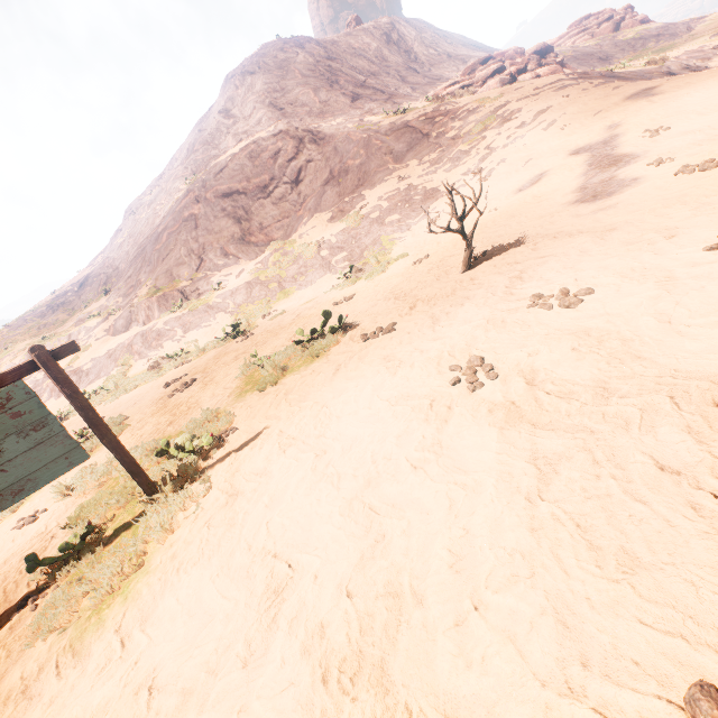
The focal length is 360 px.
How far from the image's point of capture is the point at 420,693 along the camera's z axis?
1.68 metres

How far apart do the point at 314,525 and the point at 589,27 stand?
256ft

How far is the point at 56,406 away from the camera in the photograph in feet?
60.2

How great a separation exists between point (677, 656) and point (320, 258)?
691 inches

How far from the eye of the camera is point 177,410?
828 centimetres

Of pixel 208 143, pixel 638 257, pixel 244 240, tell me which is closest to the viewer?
pixel 638 257

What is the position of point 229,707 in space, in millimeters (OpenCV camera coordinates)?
(-728, 1956, 2016)

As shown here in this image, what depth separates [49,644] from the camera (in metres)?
3.06

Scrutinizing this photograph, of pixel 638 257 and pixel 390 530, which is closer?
pixel 390 530

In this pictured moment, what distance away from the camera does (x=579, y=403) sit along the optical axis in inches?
115

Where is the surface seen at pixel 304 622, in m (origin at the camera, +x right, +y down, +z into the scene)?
(-0.34, 1.65, 2.25)

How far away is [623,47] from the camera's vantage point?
45.5m

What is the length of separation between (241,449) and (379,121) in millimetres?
26368

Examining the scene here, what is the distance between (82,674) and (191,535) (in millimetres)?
1165

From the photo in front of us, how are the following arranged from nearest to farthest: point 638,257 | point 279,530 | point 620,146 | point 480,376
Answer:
point 279,530 → point 480,376 → point 638,257 → point 620,146

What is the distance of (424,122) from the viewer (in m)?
21.5

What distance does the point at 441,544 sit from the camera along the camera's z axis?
7.58 ft

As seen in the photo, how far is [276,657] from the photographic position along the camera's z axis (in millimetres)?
2135

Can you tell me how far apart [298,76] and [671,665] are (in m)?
45.8

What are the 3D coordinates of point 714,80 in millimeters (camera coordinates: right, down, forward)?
(11212, -8803, 11336)

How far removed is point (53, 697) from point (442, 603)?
2.93 meters

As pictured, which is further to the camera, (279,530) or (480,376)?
(480,376)

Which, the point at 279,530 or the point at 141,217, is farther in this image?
the point at 141,217
